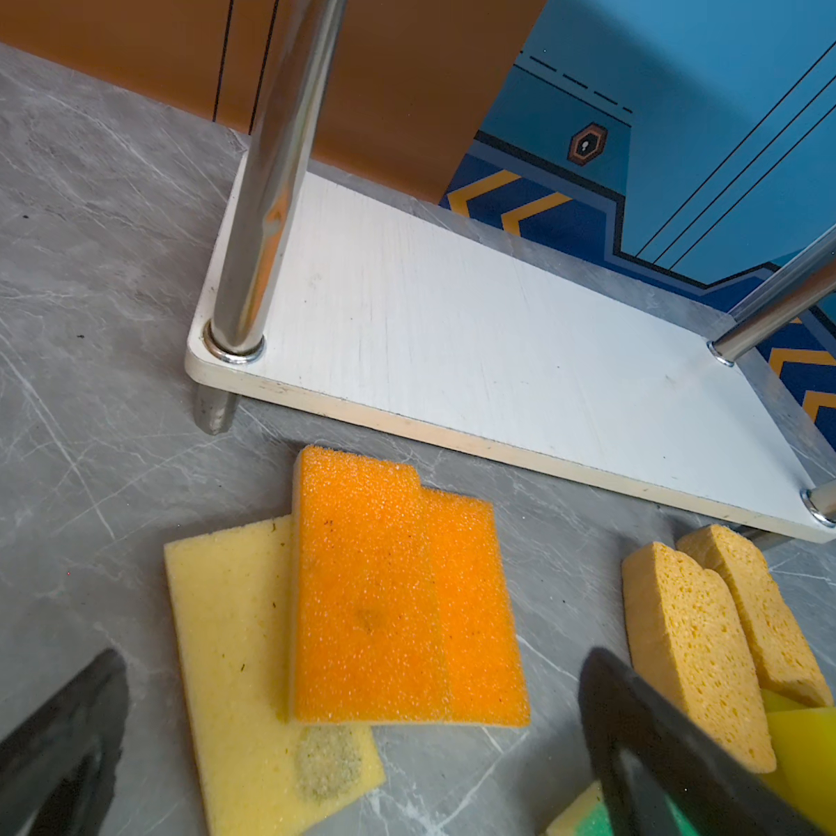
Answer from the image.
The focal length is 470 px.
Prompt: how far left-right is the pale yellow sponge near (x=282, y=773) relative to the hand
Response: 2.7 cm to the left

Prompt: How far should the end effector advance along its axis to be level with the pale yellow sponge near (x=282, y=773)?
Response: 4.2 cm

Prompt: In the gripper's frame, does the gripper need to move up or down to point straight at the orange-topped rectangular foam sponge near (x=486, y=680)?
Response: down

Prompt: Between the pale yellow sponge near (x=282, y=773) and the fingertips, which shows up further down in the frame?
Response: the pale yellow sponge near (x=282, y=773)

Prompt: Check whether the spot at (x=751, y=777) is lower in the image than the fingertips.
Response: yes

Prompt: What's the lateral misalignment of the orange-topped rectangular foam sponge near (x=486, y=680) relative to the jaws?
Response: 6.7 cm to the right

